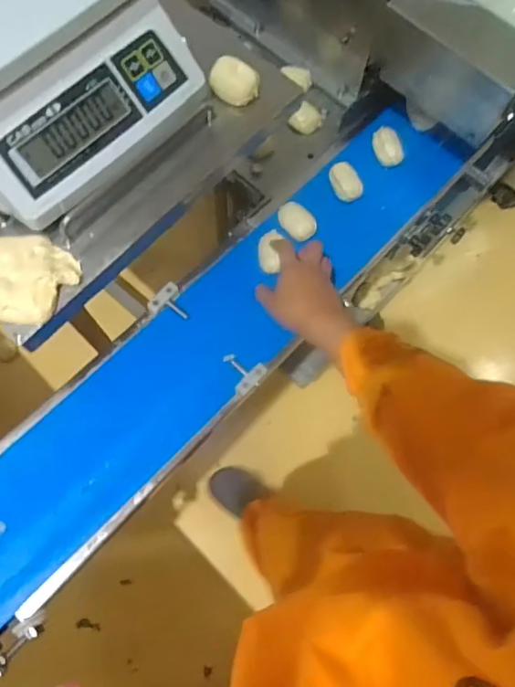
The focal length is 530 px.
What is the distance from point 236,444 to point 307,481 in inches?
12.67

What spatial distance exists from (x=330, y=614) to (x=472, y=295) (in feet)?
5.709

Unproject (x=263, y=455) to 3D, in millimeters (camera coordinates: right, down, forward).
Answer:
(16, 307, 1443)

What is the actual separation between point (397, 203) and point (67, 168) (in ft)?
1.655

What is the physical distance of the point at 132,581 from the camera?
132.2cm

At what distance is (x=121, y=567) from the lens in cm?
132.6

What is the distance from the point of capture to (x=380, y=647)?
24.3cm

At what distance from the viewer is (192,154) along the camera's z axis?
0.607m

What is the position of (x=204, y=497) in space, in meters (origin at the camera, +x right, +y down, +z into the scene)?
(-0.139, 0.406, 1.389)

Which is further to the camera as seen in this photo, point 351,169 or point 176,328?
point 351,169

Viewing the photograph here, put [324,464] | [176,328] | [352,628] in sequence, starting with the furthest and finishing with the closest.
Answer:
[324,464]
[176,328]
[352,628]

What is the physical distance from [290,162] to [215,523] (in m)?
0.927

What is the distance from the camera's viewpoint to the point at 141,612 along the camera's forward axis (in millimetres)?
1300

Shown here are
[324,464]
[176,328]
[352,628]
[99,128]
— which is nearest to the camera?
[352,628]

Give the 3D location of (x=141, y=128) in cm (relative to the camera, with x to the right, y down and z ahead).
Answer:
(-12.0, -22.3, 54.7)

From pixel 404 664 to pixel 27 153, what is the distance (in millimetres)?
505

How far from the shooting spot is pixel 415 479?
1.419 ft

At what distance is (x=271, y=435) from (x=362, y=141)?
33.57 inches

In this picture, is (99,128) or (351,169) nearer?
(99,128)

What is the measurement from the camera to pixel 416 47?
28.50 inches

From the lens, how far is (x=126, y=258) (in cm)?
55.3

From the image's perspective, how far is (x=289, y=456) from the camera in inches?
56.36
